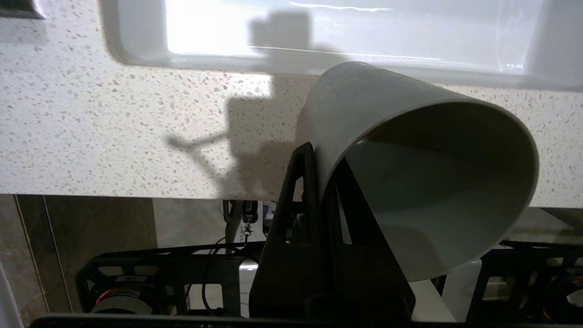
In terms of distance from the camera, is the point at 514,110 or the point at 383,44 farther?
the point at 383,44

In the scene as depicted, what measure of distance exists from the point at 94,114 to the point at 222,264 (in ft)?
0.835

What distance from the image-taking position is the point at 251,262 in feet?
1.386

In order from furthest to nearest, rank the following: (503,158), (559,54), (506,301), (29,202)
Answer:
1. (29,202)
2. (506,301)
3. (559,54)
4. (503,158)

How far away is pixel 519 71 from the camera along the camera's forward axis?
397 millimetres

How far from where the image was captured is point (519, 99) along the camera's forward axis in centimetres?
28.8

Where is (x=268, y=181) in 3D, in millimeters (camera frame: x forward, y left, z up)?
(305, 25, -14)

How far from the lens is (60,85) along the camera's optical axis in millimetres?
259

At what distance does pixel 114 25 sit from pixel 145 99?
0.064m

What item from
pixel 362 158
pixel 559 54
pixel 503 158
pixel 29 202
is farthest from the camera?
pixel 29 202

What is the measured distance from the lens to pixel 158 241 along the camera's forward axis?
133.2cm

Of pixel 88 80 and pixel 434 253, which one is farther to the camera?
pixel 88 80

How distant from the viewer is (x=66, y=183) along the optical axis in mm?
291

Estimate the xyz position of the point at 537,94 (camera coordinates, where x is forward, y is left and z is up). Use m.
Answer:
(0.288, -0.238, 0.071)

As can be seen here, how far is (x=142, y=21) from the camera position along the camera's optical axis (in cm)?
28.4

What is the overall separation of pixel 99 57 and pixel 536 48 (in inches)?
19.63

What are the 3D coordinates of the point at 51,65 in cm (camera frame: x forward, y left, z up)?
(25.3, 20.8, 8.8)

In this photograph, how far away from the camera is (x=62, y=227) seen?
2.303 ft

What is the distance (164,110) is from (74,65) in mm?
81

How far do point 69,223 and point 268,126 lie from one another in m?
0.715

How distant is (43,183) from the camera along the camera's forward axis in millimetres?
289

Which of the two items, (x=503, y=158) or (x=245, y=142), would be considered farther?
(x=245, y=142)

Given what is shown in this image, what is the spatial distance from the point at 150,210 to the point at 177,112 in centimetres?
111.4
